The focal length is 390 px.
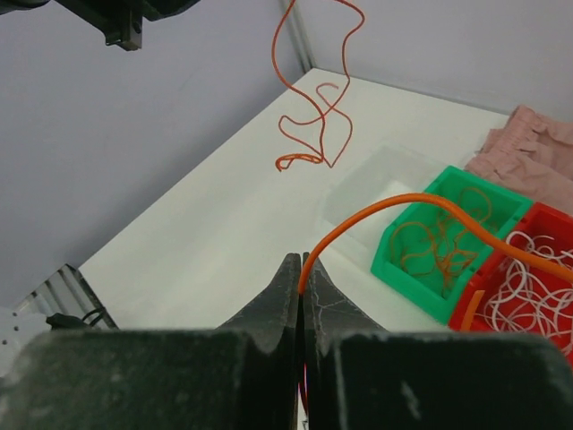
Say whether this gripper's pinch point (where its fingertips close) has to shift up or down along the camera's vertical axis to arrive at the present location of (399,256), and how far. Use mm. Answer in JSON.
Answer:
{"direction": "down", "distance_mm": 41}

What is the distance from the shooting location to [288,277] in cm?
11.3

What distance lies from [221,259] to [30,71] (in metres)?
0.43

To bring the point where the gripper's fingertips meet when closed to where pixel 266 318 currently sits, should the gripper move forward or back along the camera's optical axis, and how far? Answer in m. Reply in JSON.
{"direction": "back", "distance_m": 0.066}

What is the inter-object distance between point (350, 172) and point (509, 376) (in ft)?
1.93

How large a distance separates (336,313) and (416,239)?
19.17 inches

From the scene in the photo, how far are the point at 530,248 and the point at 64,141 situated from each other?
757 millimetres

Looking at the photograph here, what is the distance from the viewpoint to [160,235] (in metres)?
0.76

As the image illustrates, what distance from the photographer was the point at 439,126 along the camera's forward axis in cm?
69.5

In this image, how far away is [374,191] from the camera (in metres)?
0.64

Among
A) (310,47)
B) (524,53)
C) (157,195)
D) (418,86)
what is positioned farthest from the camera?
(310,47)

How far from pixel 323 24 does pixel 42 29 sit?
1.779 ft

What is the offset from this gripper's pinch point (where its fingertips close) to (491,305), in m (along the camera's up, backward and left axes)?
(-0.090, -0.297, -0.239)

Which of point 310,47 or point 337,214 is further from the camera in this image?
point 310,47

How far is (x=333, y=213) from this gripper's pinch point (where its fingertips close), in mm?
459

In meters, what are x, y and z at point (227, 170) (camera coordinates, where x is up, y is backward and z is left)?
(0.093, -0.817, 0.121)

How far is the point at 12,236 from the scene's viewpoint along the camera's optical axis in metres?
0.72

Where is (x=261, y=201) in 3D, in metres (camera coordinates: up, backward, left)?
(0.026, -0.726, 0.045)

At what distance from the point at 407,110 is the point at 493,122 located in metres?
0.16

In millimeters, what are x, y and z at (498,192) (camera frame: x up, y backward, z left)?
(29, -476, -269)

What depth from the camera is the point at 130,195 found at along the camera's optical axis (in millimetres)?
836

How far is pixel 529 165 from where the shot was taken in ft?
1.68

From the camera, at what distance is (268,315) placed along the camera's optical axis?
0.09 m

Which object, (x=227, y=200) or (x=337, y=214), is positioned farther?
(x=227, y=200)

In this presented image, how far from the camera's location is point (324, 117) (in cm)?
82.4

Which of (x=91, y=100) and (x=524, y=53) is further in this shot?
(x=91, y=100)

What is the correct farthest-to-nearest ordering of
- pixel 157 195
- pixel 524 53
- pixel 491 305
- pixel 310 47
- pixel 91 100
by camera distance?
pixel 310 47
pixel 157 195
pixel 91 100
pixel 524 53
pixel 491 305
